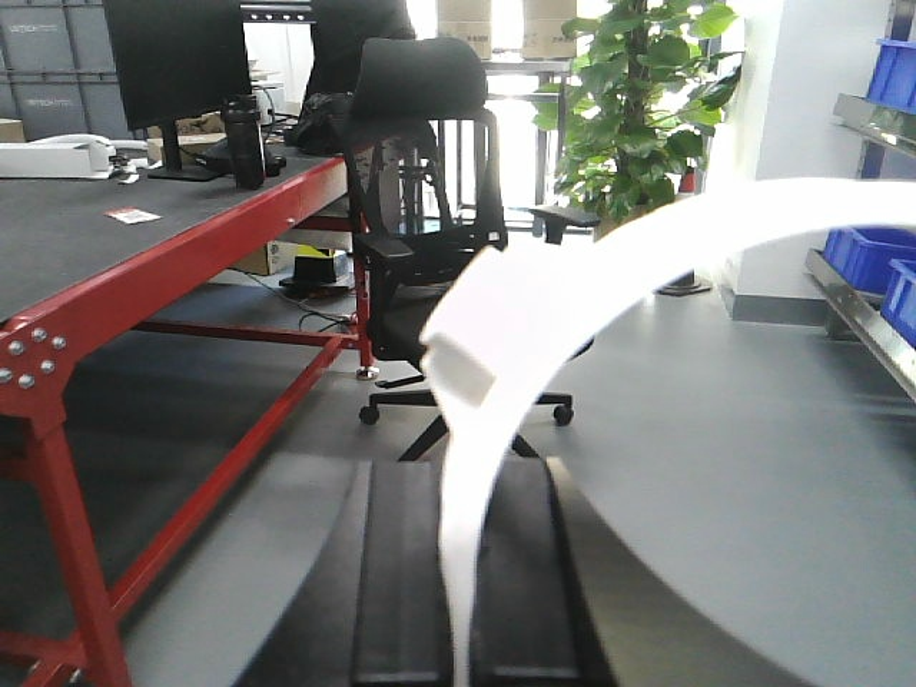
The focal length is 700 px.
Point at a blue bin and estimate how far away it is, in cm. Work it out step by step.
Location: (892, 89)
Endpoints: (891, 40), (891, 106)
Size in the image = 106 − 40 = 66 px
Actual size ≈ 18.5 cm
Depth = focal length × actual size / size in the image = 700 × 18.5 / 66 = 196.2 cm
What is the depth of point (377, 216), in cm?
193.9
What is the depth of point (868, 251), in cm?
209.5
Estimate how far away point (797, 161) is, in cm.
249.6
